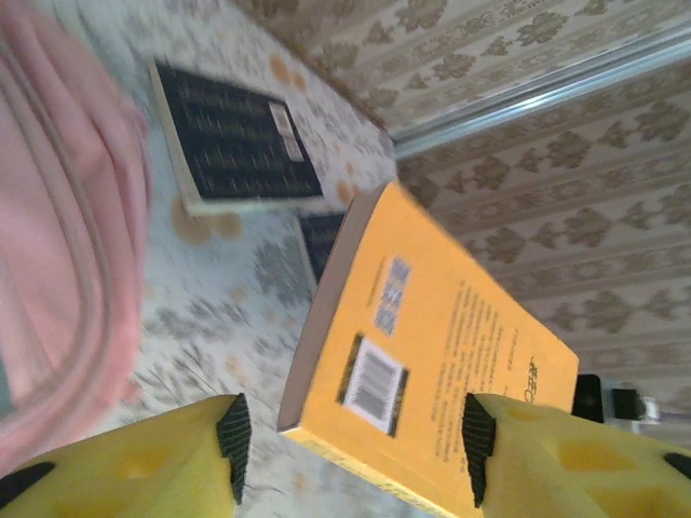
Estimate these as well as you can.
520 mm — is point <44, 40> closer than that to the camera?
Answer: yes
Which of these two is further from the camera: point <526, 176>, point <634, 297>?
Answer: point <526, 176>
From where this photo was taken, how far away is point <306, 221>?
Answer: 497 mm
